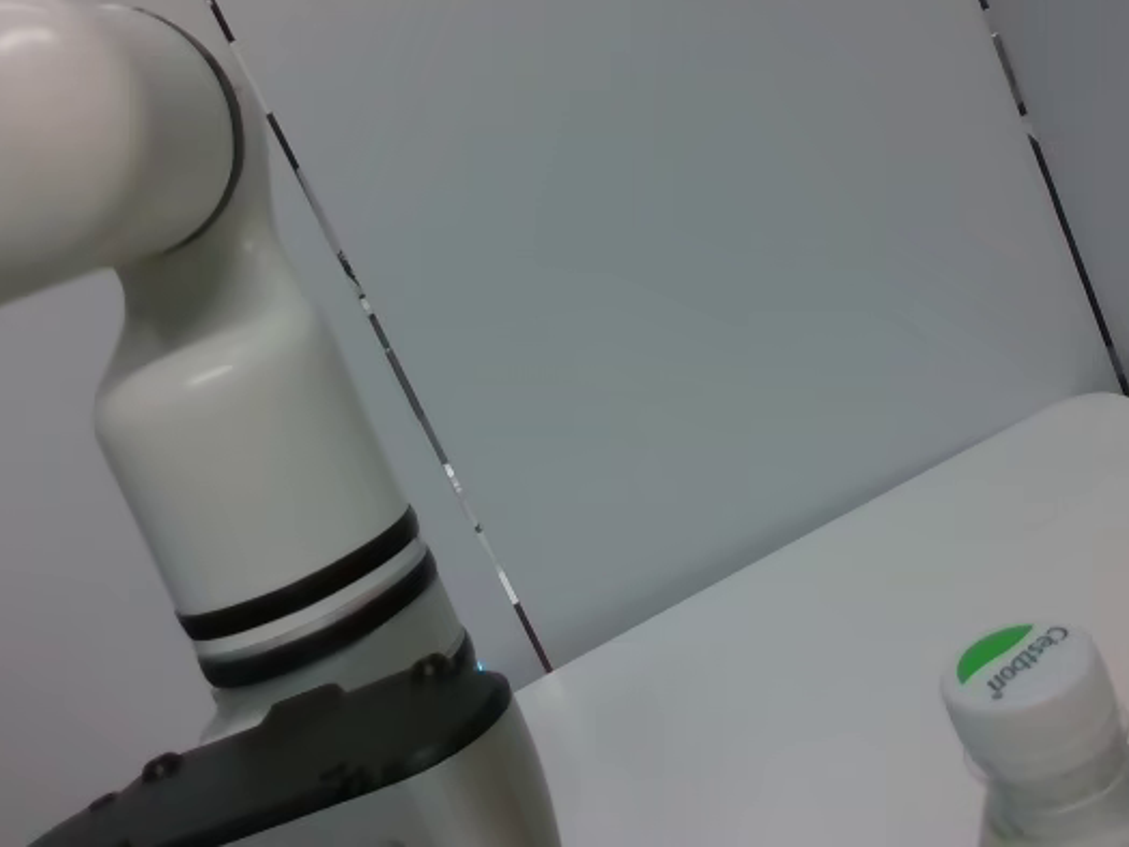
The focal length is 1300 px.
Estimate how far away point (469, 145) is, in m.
0.73
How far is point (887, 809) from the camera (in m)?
0.53
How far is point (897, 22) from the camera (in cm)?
77.0
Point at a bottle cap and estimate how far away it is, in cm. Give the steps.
Pixel: (1029, 695)
Edges: (958, 730), (1106, 671)
Apparent size = sqrt((1106 - 958)^2 + (730 - 671)^2) = 159 px
Physical size ≈ 3.1 cm
Depth = focal length * physical size / apparent size = 1300 * 3.1 / 159 = 25.3 cm
